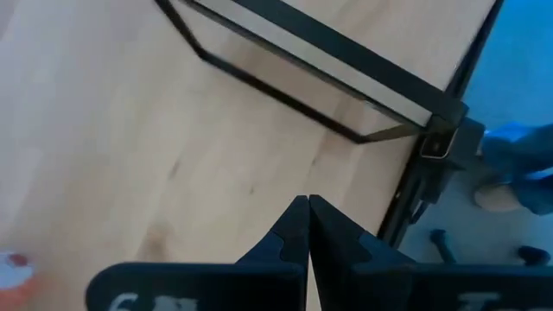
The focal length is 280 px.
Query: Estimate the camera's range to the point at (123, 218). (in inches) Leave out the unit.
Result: 12.2
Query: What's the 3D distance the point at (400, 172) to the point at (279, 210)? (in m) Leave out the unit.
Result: 0.143
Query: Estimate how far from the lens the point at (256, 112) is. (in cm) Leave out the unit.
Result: 31.3
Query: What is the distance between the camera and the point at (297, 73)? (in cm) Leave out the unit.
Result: 31.4
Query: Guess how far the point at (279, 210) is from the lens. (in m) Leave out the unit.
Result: 0.312
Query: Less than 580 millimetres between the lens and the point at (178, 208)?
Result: Yes
